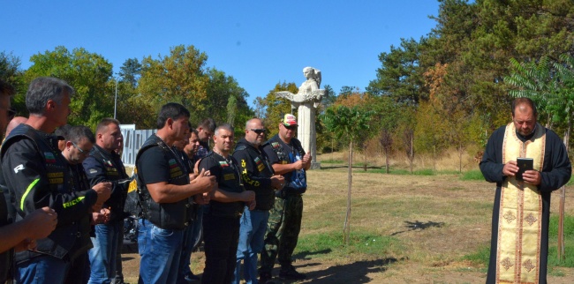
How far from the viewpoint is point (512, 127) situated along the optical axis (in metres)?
5.77

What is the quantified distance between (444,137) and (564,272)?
89.2 feet

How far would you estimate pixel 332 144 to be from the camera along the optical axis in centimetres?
4647

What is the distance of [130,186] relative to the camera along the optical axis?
5039 millimetres

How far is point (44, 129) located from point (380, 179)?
851 inches

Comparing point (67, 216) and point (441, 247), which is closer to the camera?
point (67, 216)

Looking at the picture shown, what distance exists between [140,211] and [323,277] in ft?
11.9

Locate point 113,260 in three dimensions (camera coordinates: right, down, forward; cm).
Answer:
(-178, 122, 573)

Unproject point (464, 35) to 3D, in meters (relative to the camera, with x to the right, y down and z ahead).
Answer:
(13.66, -8.21, 43.00)

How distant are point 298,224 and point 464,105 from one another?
32.3m

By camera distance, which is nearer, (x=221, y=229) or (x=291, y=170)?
(x=221, y=229)

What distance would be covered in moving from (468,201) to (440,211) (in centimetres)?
262

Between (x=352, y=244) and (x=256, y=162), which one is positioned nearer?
(x=256, y=162)

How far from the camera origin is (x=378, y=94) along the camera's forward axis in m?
58.5

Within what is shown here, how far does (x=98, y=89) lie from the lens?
179ft

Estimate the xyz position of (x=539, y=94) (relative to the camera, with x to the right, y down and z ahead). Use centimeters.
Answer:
(375, -70, 829)

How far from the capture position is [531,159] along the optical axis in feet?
17.5

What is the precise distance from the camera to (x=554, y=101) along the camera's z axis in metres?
7.97

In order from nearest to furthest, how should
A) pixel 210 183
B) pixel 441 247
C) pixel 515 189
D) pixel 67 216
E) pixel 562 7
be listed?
1. pixel 67 216
2. pixel 210 183
3. pixel 515 189
4. pixel 441 247
5. pixel 562 7

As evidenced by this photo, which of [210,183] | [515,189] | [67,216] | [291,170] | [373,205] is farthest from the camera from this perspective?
[373,205]

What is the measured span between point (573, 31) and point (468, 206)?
15172 millimetres

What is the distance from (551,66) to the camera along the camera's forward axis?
2302cm

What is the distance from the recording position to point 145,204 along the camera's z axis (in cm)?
477
